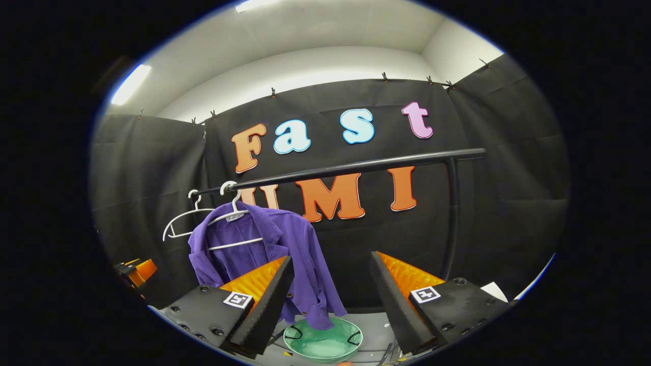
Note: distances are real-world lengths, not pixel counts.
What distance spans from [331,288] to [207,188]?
3.773 ft

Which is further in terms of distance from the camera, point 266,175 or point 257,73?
point 257,73

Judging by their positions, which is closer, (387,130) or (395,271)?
(395,271)

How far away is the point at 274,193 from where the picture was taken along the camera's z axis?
97.8 centimetres

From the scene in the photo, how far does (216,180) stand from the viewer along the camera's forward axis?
1.034 metres

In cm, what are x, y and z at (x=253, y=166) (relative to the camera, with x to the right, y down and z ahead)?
(-48.7, -15.4, 99.5)

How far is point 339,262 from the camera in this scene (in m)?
0.944

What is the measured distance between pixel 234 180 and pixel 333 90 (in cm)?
101.9

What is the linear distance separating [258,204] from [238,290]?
3.274ft

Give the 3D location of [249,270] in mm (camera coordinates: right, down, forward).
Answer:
(-243, 298, 410)

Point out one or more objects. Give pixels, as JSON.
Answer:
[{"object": "green hamper", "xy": [323, 341]}]

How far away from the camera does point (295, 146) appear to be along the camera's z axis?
0.970 metres

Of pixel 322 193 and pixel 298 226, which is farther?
pixel 322 193

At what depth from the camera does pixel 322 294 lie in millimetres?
499

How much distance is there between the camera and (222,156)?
1034 millimetres

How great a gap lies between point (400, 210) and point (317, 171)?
784 millimetres

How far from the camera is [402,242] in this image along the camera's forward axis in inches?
34.77

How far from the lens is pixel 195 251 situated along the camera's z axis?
12.01 inches
